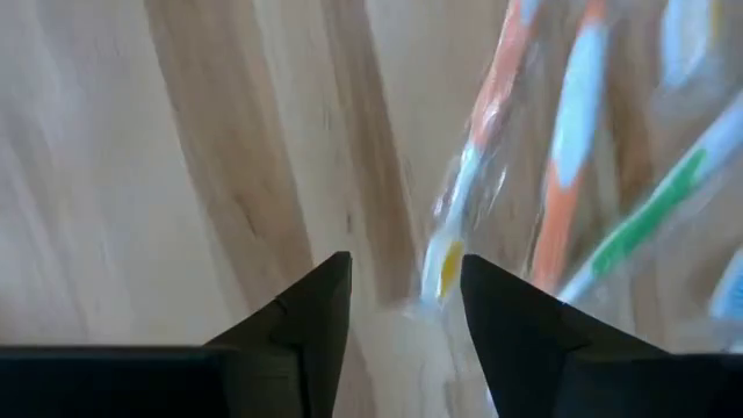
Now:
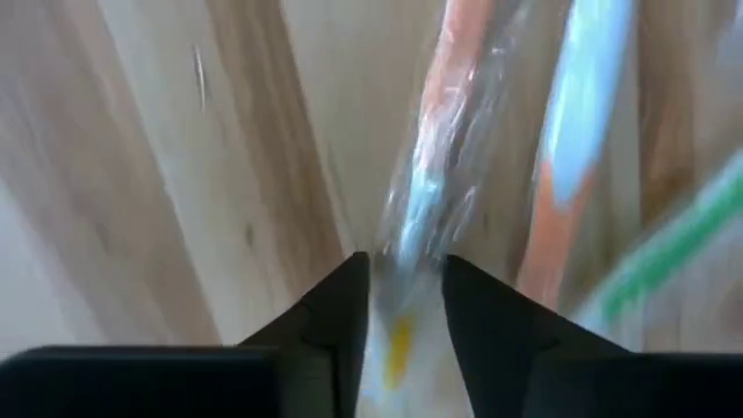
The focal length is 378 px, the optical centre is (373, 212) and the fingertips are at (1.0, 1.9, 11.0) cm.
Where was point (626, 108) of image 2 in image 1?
[605, 134]
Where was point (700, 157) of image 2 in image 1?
[654, 165]
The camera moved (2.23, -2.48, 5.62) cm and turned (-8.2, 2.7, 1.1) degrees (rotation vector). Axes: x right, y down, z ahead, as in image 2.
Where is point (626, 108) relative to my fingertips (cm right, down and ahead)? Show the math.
Same point in image 1: (605, 134)
Lens distortion: small
Without the rotation = (605, 134) rotated by (8.2, -2.7, -1.1) degrees = (588, 74)
Shift in x = 588 - 626 = -38 px
Pixels from centre = 588 - 373 = 215 px
Depth = (focal length * move right - pixels from centre * move ahead) / shift = (378 * 2.23 - 215 * 5.62) / (-38) = (842.94 - 1208.3) / (-38) = -365.36 / (-38) = 9.6 cm
Right of the camera = (x - centre x) * depth / focal length = (626 - 373) * 9.6 / 378 = 6.4 cm
Down from the camera = (y - centre y) * depth / focal length = (108 - 212) * 9.6 / 378 = -2.6 cm
Offset = (right, down, depth) - fingertips = (6.4, -2.6, 9.6) - (1.0, 1.9, 11.0) = (5.4, -4.5, -1.4) cm
Between the fingers? no
